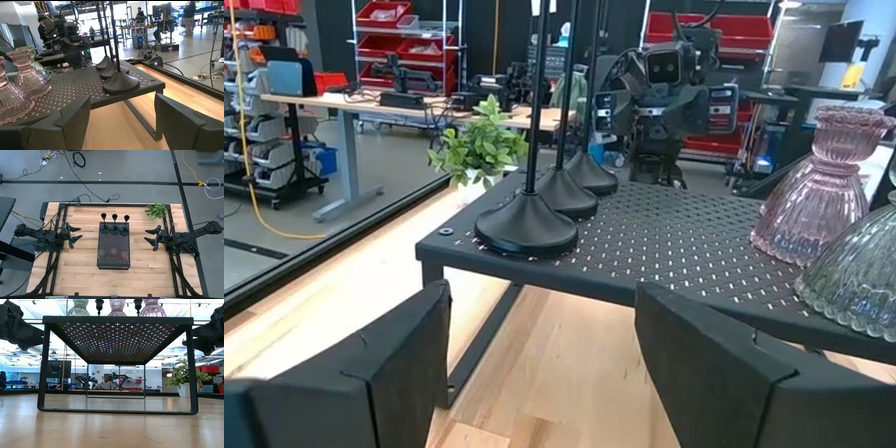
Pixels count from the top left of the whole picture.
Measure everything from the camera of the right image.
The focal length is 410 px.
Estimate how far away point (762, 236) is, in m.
0.28
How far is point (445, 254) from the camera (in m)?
0.25
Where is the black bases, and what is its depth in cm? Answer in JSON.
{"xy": [525, 227], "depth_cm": 24.9}
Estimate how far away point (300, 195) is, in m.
3.00
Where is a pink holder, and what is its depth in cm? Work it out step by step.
Position in the image: (822, 189)
Endpoints: (784, 260), (874, 107)
Apparent span = √((874 - 784)² + (260 - 107)²) = 178 px
Physical span ≈ 10.5 cm
Distance = focal length × physical span / apparent span = 410 × 10.5 / 178 = 24.2 cm
